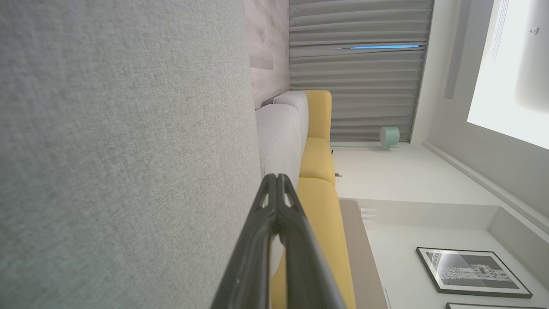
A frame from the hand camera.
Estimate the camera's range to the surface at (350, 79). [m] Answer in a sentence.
Along the camera's viewing axis, the surface at (350, 79) is 3.313 metres out.

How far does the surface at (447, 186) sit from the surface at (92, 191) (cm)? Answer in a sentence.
The segment joining the surface at (92, 191) and the surface at (447, 186) has a length of 276.5 centimetres.

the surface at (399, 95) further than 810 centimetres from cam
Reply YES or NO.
NO.

